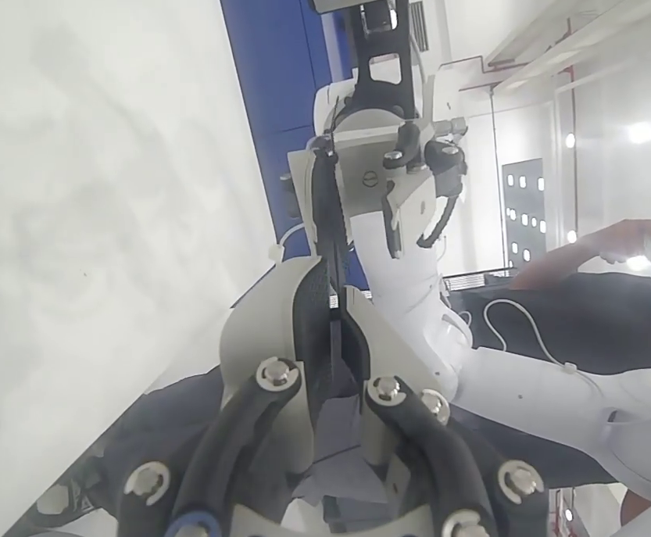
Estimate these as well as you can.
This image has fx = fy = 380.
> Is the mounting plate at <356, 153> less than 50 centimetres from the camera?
Yes.
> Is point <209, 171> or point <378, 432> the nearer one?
Point <378, 432>.
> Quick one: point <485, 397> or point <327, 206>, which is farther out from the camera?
Point <485, 397>.
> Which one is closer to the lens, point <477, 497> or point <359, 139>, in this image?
Point <477, 497>.
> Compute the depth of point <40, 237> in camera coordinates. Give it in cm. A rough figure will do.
Approx. 22 centimetres.
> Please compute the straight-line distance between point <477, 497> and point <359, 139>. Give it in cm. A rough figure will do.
Approx. 18 centimetres.
